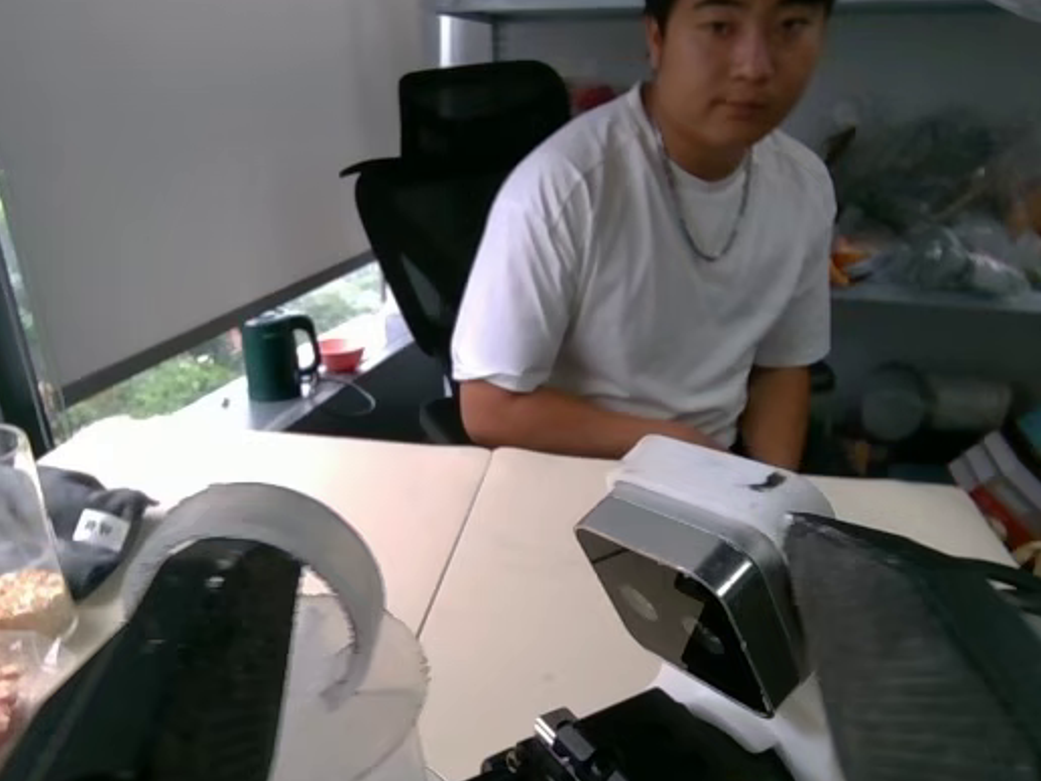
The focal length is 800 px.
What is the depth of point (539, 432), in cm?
92.3
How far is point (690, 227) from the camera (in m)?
0.89
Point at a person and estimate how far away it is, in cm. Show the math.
Location: (670, 257)
Edge pixels: (490, 211), (833, 232)
Size in pixels = sqrt((833 - 490)**2 + (232 - 211)**2) = 344 px
Actual size ~ 41.9 cm
Depth = focal length * actual size / size in pixels = 800 * 41.9 / 344 = 97.4 cm
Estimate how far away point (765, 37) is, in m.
0.74
